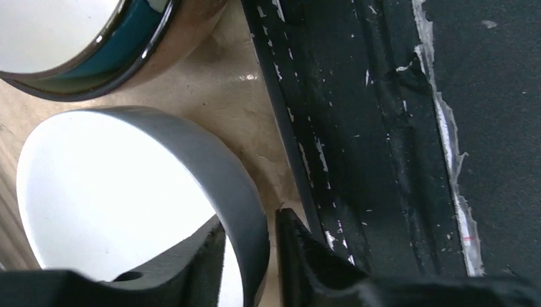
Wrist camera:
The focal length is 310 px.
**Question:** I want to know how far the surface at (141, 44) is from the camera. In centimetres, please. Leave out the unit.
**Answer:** 9.0

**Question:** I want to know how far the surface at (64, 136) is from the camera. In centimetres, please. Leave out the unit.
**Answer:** 12.3

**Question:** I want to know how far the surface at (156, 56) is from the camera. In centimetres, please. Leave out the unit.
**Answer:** 9.4

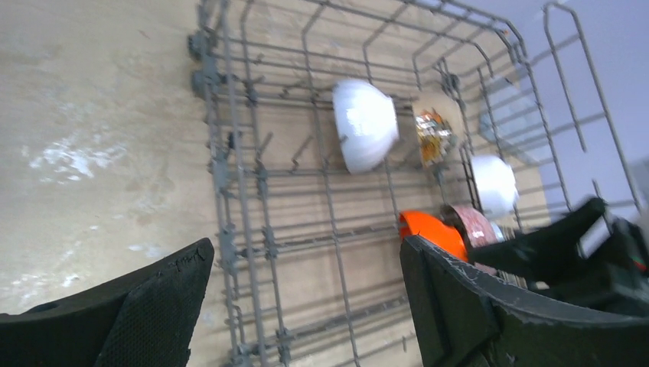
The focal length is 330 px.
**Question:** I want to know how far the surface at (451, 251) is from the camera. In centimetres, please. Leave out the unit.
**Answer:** 35.2

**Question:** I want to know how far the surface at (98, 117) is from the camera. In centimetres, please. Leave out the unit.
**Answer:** 34.3

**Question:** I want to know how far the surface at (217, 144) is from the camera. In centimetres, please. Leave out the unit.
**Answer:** 40.0

